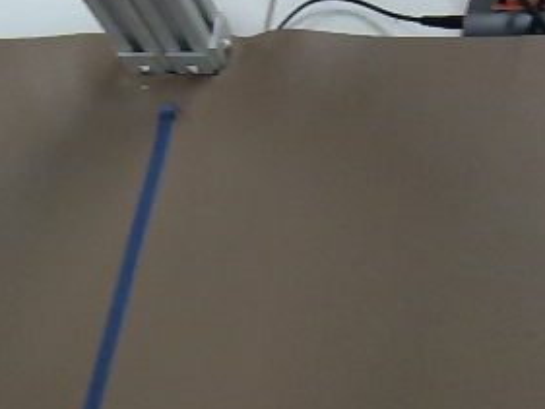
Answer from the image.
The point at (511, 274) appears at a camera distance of 0.466 metres.
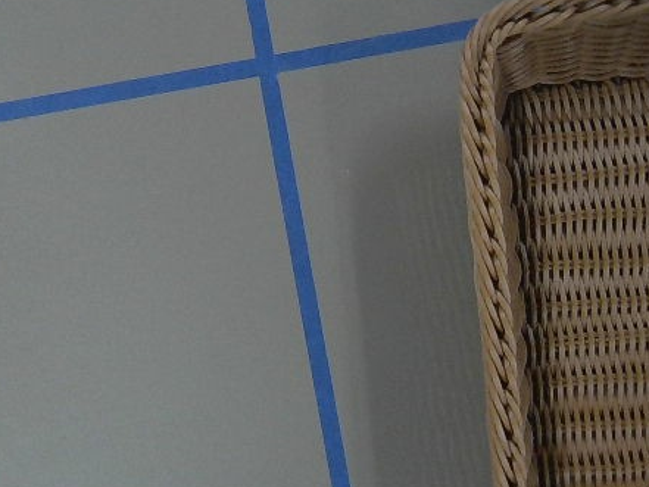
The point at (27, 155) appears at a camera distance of 0.362 metres.
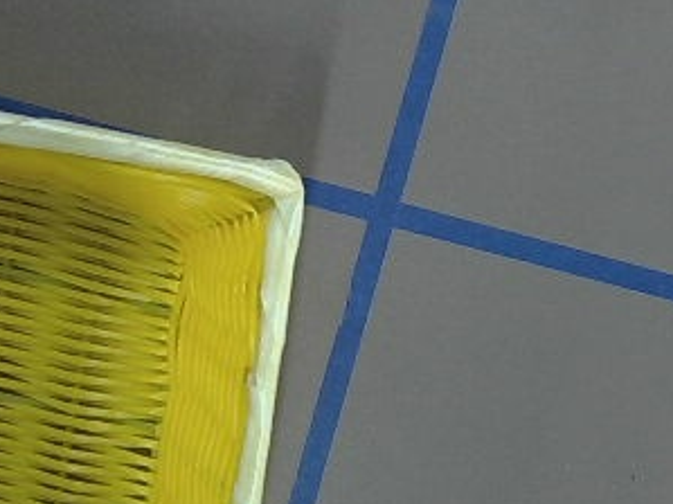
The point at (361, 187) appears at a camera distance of 0.392 metres.
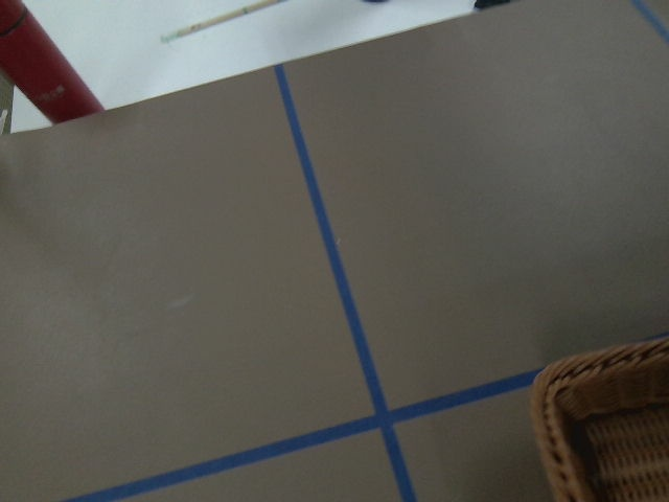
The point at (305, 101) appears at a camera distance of 0.467 metres.
